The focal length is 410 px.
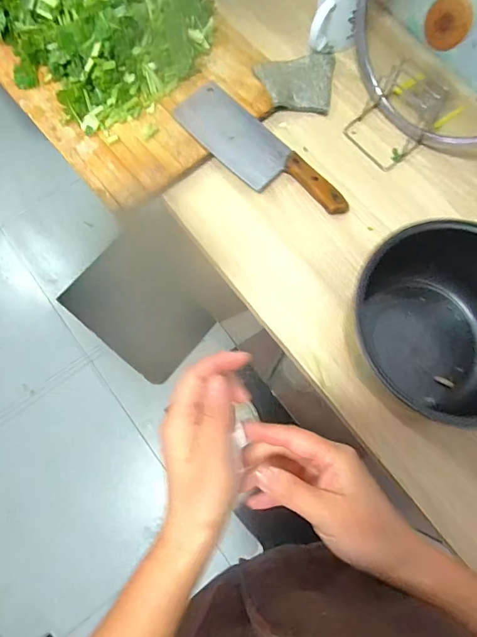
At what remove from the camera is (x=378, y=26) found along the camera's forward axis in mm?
666

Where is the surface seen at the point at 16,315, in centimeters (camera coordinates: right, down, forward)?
(-71.4, -0.9, 130.9)

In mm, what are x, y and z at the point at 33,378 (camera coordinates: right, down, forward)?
(-639, 187, 1269)

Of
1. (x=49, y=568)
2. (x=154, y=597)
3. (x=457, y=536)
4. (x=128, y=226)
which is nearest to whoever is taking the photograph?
(x=154, y=597)

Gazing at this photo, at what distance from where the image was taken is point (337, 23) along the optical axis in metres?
0.658

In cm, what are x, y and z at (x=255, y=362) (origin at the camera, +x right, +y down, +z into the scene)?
(4.8, 12.7, 117.1)

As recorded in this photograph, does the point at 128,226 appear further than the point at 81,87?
Yes

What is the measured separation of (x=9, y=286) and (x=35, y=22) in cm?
90.0

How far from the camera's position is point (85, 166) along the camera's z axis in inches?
24.29

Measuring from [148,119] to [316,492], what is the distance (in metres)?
0.595

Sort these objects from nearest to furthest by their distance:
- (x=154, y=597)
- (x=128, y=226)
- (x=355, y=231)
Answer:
(x=154, y=597) → (x=355, y=231) → (x=128, y=226)

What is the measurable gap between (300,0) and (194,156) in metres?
0.338

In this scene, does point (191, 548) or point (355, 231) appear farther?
point (355, 231)

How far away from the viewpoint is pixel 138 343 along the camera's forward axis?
1422 millimetres

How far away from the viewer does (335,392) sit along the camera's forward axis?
53.9 cm

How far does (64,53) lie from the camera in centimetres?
62.7

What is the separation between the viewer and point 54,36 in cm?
62.6

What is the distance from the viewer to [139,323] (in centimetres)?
143.4

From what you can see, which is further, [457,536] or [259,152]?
[259,152]

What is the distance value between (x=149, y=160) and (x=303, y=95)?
0.265 meters

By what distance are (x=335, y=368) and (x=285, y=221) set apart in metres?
0.233

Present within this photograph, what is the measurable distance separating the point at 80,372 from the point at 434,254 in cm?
106.5

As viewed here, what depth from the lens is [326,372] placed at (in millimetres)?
547
